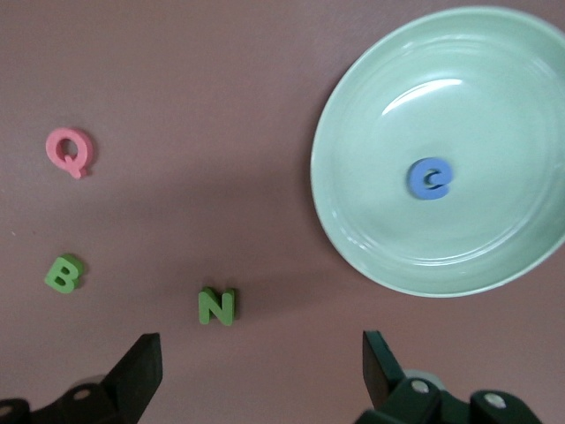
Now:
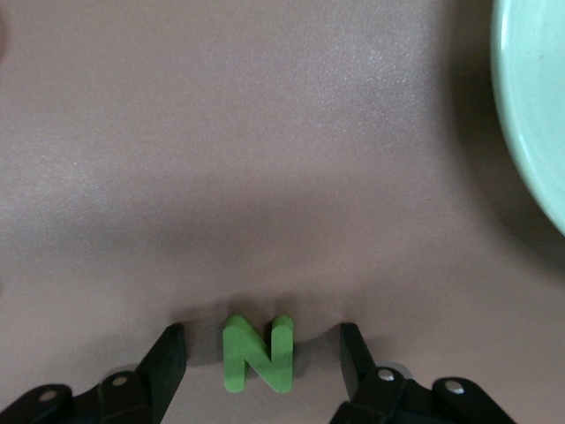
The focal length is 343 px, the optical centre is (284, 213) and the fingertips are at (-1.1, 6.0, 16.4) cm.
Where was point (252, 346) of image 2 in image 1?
[213, 302]
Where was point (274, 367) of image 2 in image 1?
[224, 313]
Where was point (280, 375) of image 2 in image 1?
[226, 317]
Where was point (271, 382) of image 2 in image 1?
[222, 320]
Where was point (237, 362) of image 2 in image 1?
[205, 309]
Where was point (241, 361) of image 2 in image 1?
[207, 309]
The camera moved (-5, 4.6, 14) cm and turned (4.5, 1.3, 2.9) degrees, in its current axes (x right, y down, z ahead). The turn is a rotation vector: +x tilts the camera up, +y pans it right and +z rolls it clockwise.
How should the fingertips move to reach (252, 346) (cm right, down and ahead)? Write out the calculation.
Same point in image 1: (213, 302)
Lens distortion: small
With the camera's turn undone = (213, 302) rotated by (-4.5, -1.3, -2.9) degrees = (208, 336)
Shift in x = 208 − 252 = -44 px
Pixels from centre = 208 − 284 = -76 px
Depth = (focal length × move right − pixels from centre × move ahead) ÷ shift = (343 × (-5) − (-76) × 14) ÷ (-44) = (-1715 − (-1064)) ÷ (-44) = -651 ÷ (-44) = 14.8 cm
Right of the camera = (x − centre x) × depth ÷ focal length = (252 − 284) × 14.8 ÷ 343 = -1.4 cm
Down from the camera = (y − centre y) × depth ÷ focal length = (346 − 213) × 14.8 ÷ 343 = 5.7 cm
From the fingertips = (right, down, depth) − fingertips = (-1.4, 5.7, 14.8) − (-1.1, 6.0, 16.4) = (-0.3, -0.3, -1.6) cm
Between the fingers? yes
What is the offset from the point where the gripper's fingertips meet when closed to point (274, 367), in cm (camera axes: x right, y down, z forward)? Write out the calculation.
Same point in image 1: (224, 313)
Lens distortion: small
With the camera's turn undone = (224, 313) rotated by (-4.5, -1.3, -2.9) degrees = (220, 347)
Shift in x = 220 − 274 = -54 px
Pixels from centre = 220 − 284 = -64 px
Depth = (focal length × move right − pixels from centre × move ahead) ÷ shift = (343 × (-5) − (-64) × 14) ÷ (-54) = (-1715 − (-896)) ÷ (-54) = -819 ÷ (-54) = 15.2 cm
Right of the camera = (x − centre x) × depth ÷ focal length = (274 − 284) × 15.2 ÷ 343 = -0.4 cm
Down from the camera = (y − centre y) × depth ÷ focal length = (367 − 213) × 15.2 ÷ 343 = 6.8 cm
From the fingertips = (right, down, depth) − fingertips = (-0.4, 6.8, 15.2) − (-1.1, 6.0, 16.4) = (0.7, 0.8, -1.2) cm
Between the fingers? yes
